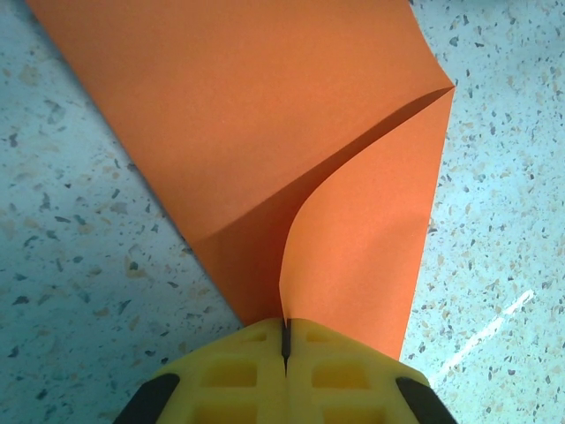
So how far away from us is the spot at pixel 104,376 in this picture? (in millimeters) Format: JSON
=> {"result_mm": 80}
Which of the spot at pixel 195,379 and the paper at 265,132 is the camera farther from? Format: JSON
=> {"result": "paper at 265,132"}
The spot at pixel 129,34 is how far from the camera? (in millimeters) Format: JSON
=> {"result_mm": 79}
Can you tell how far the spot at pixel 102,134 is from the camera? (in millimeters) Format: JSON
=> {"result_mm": 79}
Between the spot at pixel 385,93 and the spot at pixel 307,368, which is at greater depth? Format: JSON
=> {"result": "spot at pixel 385,93"}
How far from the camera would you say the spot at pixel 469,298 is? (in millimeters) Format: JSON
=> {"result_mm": 122}
